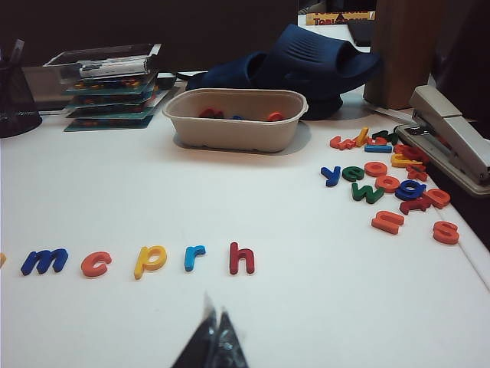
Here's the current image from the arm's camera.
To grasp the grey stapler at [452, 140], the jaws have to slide right.
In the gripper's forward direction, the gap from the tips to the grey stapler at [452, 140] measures 28.5cm.
